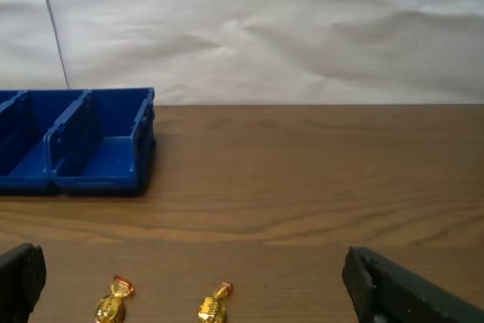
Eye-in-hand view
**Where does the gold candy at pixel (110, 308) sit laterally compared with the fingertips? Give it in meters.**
0.070 to the left

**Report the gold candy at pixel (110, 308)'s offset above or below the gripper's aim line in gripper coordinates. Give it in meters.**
0.156 down

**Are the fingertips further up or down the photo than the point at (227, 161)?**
down

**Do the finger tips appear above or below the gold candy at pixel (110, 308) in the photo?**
above

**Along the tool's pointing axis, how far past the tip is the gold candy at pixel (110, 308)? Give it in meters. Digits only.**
0.088

